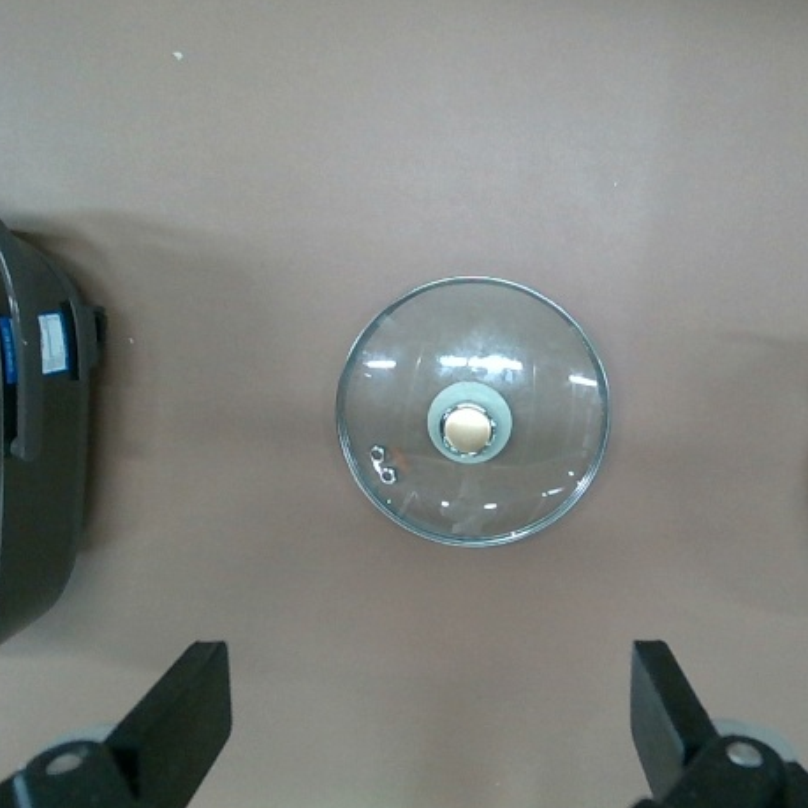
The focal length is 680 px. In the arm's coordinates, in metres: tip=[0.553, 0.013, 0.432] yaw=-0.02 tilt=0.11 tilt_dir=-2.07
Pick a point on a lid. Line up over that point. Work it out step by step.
Lid: at (472, 391)
Where the gripper would land: (490, 375)
Offset right in the image: about -0.014 m
Offset up in the image: about -0.008 m
Image right, in the arm's axes = (cos(yaw), sin(yaw)) = (cos(-0.02), sin(-0.02)) = (1.000, -0.020)
Image up, in the arm's axes = (-sin(yaw), cos(yaw)) = (0.020, 1.000)
Move = offset right * image right + offset up * image up = -0.014 * (1.000, -0.020) + (-0.008) * (0.020, 1.000) = (-0.014, -0.008) m
Target = tip + move = (0.553, 0.013) + (-0.014, -0.008) = (0.539, 0.005) m
Distance to move = sqrt((-0.014)^2 + (-0.008)^2) = 0.016 m
Lined up before moving (within 0.02 m)? 0.016 < 0.02, so yes
